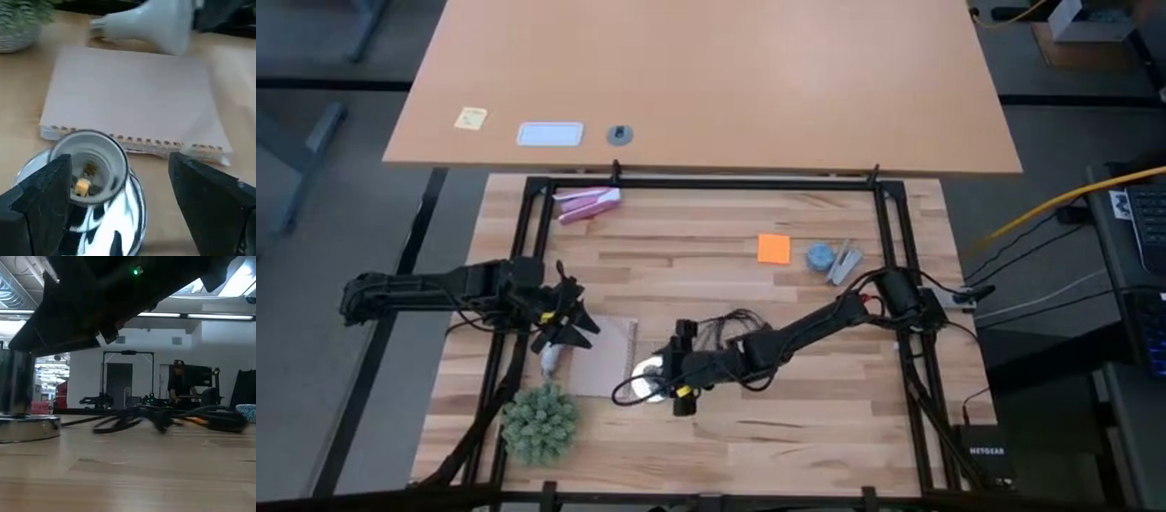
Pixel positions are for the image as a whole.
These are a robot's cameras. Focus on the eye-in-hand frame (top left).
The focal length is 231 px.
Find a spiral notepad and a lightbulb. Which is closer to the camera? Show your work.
Spiral notepad: at (135, 96), depth ~ 24.5 cm
Lightbulb: at (146, 23), depth ~ 27.3 cm
Compare the depths: 24.5 < 27.3
Answer: spiral notepad
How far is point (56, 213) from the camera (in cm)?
8.3
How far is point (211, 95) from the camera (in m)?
0.268
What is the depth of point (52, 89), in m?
0.232
